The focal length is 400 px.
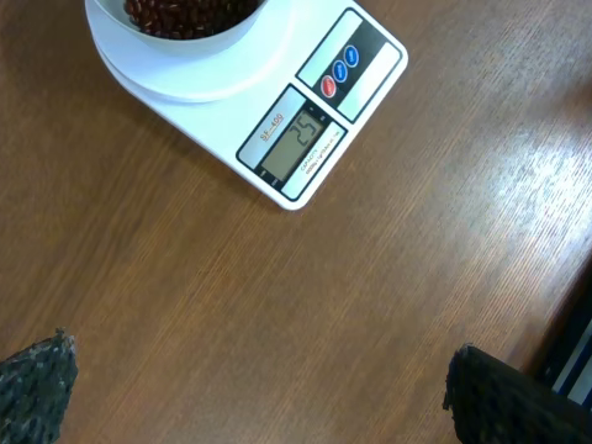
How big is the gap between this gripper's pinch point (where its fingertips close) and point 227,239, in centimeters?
21.2

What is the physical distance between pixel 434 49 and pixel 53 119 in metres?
0.30

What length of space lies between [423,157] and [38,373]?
30.1 centimetres

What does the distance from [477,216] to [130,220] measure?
0.887 ft

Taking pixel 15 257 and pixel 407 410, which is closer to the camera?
pixel 15 257

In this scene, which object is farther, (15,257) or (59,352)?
(15,257)

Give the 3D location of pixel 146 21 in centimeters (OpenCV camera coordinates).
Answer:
(-9.7, -13.0, 25.3)

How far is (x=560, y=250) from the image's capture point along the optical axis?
33.5 centimetres

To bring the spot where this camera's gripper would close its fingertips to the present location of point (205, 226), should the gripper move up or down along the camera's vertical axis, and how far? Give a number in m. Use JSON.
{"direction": "up", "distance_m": 0.031}

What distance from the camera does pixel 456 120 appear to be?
32.8 cm

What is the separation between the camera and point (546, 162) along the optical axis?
1.103 feet

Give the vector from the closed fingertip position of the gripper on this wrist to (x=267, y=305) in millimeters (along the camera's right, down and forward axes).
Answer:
(-15, 29, 208)

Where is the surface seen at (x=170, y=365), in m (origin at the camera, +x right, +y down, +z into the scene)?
(-0.093, 0.107, 0.292)

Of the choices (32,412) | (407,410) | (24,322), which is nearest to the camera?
(32,412)

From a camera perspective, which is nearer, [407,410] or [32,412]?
[32,412]

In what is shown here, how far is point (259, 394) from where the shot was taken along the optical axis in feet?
0.98

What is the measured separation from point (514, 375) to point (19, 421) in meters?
0.10

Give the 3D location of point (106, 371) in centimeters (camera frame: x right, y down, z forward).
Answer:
(-14.0, 11.1, 28.6)

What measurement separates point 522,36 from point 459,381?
1.114 ft

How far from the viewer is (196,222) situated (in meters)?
0.30

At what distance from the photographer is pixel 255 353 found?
300 millimetres

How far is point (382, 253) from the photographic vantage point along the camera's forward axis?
0.32 metres

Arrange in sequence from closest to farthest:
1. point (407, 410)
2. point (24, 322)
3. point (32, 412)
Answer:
point (32, 412), point (24, 322), point (407, 410)

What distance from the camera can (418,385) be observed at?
0.32 meters

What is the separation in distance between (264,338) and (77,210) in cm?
17.0

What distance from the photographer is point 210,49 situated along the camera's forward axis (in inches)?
9.69

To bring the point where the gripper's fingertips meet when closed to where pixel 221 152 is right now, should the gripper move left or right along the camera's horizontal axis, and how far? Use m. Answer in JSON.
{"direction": "left", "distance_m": 0.046}
